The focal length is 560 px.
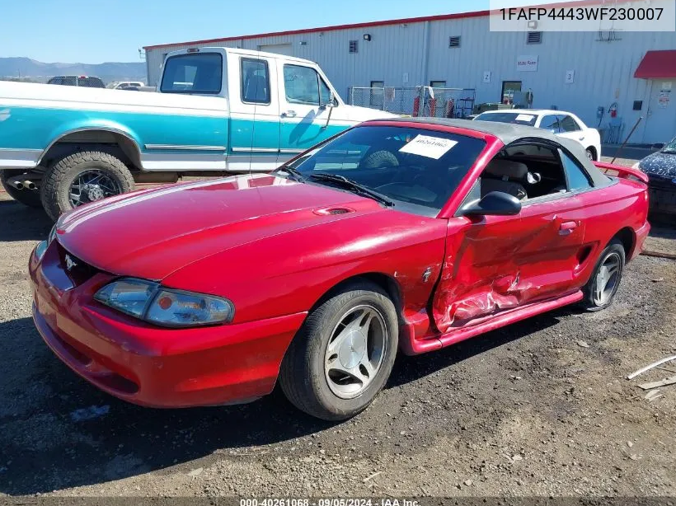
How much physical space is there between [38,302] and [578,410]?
3013mm

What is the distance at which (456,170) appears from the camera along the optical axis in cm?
347

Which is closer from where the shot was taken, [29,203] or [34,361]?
[34,361]

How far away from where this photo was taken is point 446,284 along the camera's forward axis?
3.21 metres

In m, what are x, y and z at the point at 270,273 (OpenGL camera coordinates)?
(-0.30, -0.09, -2.49)

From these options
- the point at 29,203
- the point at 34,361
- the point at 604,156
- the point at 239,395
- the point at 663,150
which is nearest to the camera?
the point at 239,395

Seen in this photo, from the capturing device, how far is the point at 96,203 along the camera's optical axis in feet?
11.3

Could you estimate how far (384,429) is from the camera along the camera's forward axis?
290cm

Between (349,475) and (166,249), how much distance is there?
4.33 ft

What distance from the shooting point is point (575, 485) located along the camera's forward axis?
8.49ft

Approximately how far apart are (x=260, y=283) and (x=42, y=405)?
1.43 meters

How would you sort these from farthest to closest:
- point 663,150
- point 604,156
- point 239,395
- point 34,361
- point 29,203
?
point 604,156 > point 663,150 > point 29,203 > point 34,361 > point 239,395

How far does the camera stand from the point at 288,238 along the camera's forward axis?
2.67 m

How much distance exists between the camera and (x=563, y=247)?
399cm

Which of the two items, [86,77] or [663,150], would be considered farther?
[86,77]

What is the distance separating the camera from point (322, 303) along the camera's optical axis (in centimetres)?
267

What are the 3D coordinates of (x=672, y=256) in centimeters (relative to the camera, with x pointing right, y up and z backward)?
(386, -4, -653)

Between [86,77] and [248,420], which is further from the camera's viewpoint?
[86,77]

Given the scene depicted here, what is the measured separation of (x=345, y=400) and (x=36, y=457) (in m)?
1.44

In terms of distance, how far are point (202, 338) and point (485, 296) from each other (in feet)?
6.21

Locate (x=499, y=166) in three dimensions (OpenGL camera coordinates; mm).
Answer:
(1186, 637, -4130)

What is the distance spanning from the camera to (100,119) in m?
5.94

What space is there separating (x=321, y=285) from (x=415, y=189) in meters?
1.16
